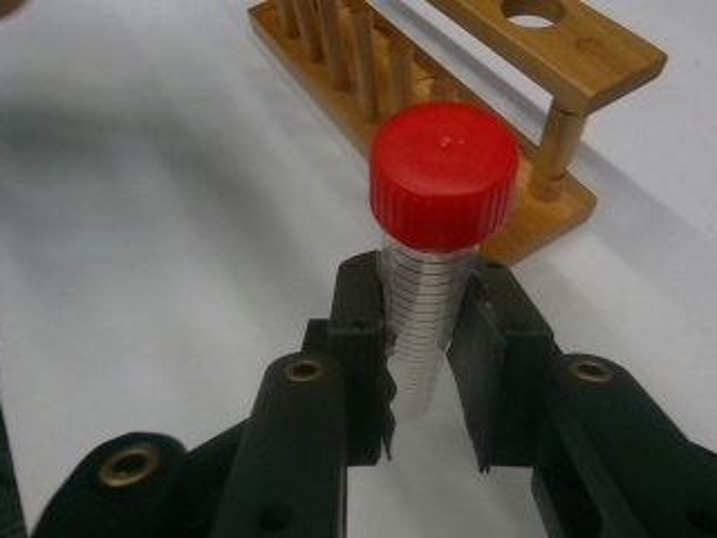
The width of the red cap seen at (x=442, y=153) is 1.7 centimeters.
